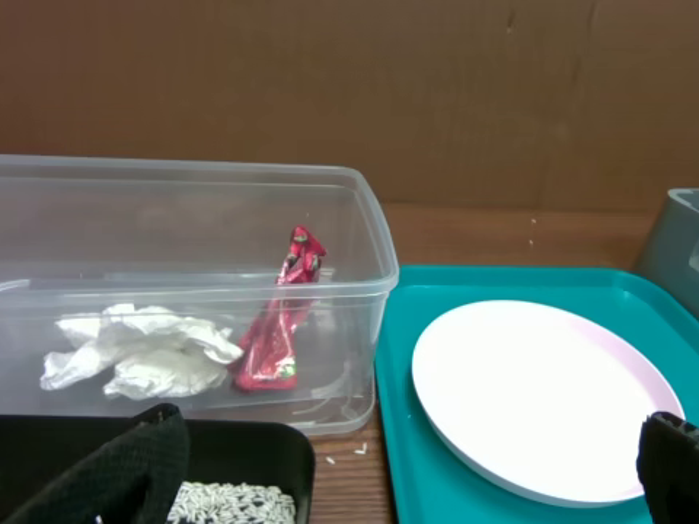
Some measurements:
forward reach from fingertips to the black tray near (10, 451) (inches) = 3.9
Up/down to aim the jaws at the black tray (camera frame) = down
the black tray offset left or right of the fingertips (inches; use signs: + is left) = 8.0
